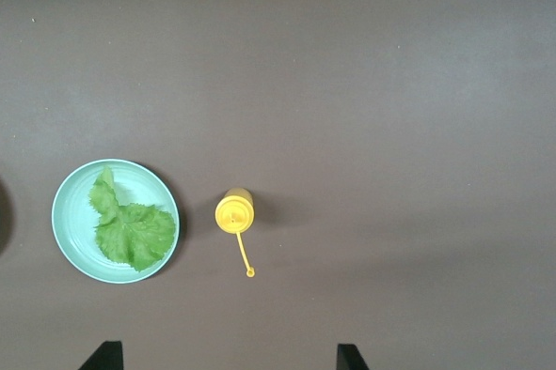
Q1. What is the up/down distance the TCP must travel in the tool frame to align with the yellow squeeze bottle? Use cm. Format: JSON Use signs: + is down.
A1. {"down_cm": -3.6}

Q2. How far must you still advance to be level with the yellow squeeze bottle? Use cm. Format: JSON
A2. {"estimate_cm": 28.0}

